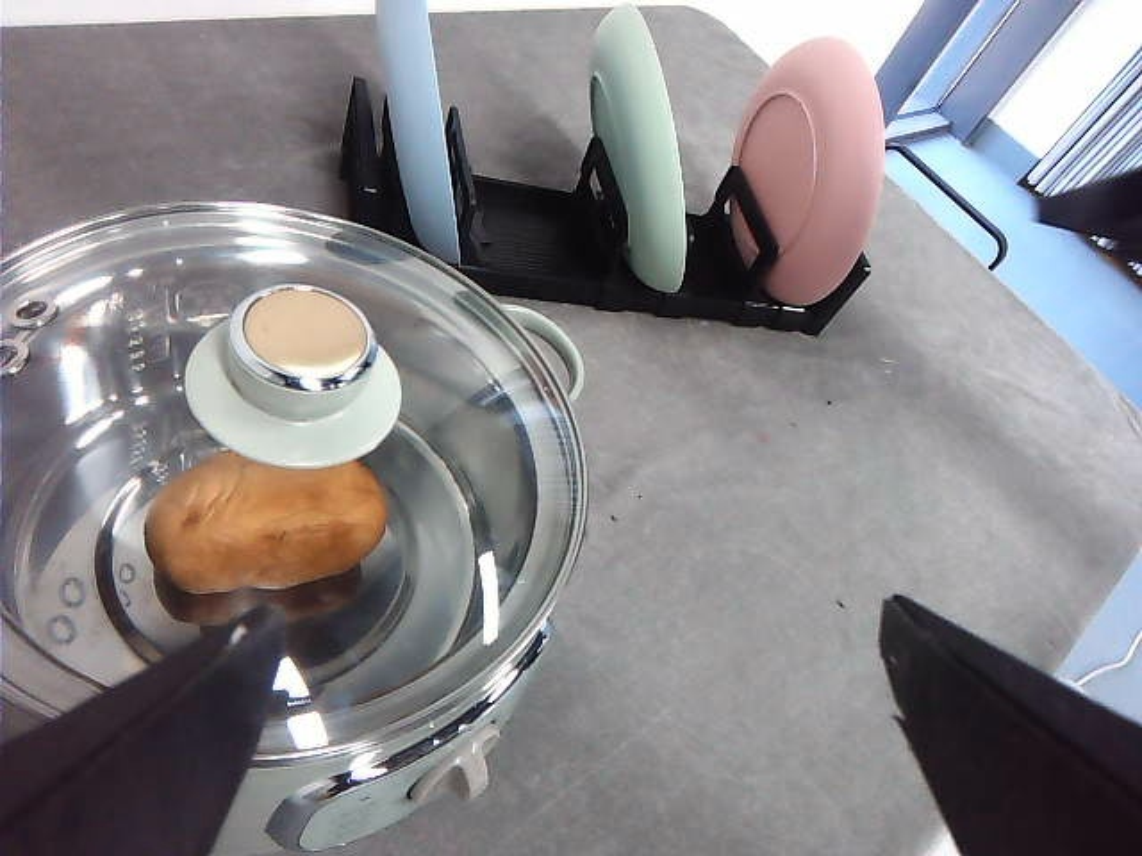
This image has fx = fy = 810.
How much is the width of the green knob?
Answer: about 61 mm
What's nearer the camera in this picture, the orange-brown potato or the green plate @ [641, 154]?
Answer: the orange-brown potato
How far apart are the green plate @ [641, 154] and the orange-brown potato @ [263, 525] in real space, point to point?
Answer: about 323 mm
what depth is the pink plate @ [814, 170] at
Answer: about 569 mm
